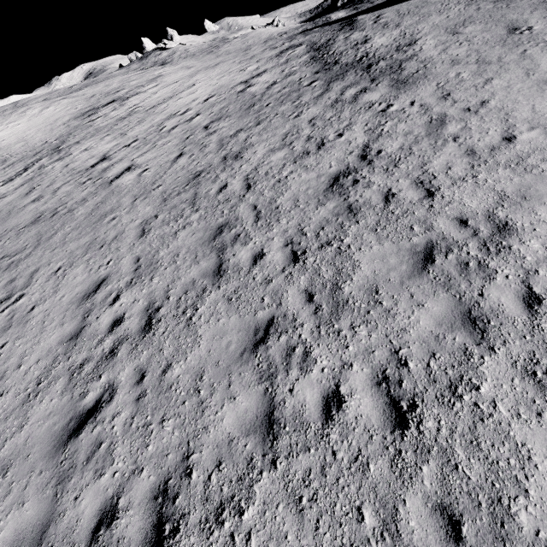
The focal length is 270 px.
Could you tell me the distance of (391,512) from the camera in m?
3.71

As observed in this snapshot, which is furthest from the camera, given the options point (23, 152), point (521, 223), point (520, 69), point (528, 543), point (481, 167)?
point (23, 152)

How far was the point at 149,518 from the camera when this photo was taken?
427cm

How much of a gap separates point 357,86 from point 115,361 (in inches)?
596

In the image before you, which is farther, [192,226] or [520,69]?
[520,69]

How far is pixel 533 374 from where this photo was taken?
432 cm

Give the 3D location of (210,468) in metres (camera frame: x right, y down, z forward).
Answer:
(-1.04, 3.22, 4.52)

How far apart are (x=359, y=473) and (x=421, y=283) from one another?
12.4ft

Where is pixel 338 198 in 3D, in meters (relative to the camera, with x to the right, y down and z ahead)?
(1.98, -2.27, 8.29)

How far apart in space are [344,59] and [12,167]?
879 inches

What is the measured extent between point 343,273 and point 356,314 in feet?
3.86

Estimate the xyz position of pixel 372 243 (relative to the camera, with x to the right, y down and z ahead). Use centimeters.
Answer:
(248, -76, 687)

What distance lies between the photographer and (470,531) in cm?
344

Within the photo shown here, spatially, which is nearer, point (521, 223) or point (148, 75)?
point (521, 223)

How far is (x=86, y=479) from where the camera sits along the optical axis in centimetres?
490

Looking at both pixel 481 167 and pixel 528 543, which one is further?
pixel 481 167

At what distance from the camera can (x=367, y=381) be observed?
15.9 feet

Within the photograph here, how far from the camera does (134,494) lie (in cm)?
455

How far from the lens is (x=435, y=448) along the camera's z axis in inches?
159

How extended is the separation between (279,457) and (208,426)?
4.57 feet

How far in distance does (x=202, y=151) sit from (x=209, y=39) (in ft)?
252

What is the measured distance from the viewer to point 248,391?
205 inches

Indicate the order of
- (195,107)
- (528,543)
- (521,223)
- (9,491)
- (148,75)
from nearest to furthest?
(528,543)
(9,491)
(521,223)
(195,107)
(148,75)
